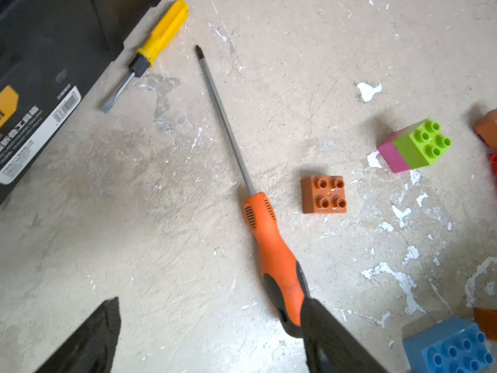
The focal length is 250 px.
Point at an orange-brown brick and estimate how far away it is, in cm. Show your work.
Pixel: (323, 189)
Opposite edges: (302, 194), (345, 194)
Span in pixels = 345 - 302 = 43 px
Real span: about 3.7 cm
Depth = focal length * real span / span in pixels = 250 * 3.7 / 43 = 21.5 cm
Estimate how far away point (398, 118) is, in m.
0.272
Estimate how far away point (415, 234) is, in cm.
25.0
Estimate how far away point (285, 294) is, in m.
0.189
